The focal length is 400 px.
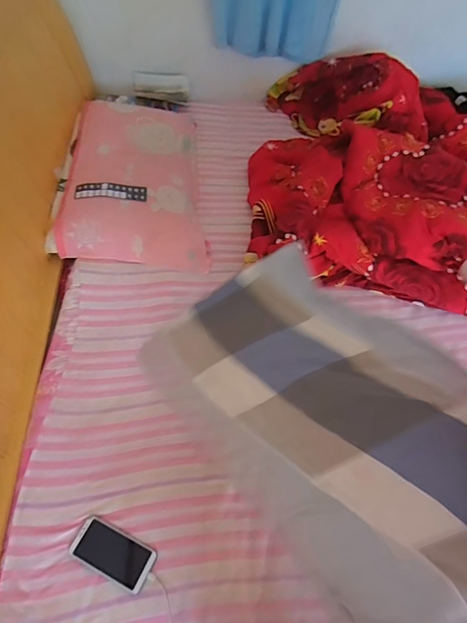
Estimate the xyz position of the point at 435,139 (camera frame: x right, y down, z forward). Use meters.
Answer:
(0.684, -0.581, 1.357)

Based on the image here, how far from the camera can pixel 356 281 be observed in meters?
1.114

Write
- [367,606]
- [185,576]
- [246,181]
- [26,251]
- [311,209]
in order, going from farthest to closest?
[246,181], [311,209], [26,251], [185,576], [367,606]

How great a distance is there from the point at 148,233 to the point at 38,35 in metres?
0.702

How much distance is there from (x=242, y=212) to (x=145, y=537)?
3.025ft

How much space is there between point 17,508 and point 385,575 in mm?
700

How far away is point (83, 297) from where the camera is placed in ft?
3.400

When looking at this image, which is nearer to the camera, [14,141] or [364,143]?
[14,141]

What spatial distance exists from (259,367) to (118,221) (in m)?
0.674

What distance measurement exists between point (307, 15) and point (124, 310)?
3.736ft

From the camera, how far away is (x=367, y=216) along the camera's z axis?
3.488ft

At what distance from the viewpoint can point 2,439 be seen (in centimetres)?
80.9

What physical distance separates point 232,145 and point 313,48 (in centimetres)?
42.7

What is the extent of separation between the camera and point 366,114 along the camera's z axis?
123.7 centimetres

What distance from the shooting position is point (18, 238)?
0.965 metres

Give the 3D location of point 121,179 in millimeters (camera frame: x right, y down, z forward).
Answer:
(-339, -401, 1218)

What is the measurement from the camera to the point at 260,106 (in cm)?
152.3

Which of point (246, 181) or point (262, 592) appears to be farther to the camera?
point (246, 181)

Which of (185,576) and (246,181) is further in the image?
(246,181)

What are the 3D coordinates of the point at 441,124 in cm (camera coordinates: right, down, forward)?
(69.5, -62.5, 134.0)

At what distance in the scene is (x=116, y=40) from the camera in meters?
1.391

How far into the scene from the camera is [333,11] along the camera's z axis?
132.2 centimetres

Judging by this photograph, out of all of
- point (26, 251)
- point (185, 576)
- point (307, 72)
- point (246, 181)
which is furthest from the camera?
point (307, 72)
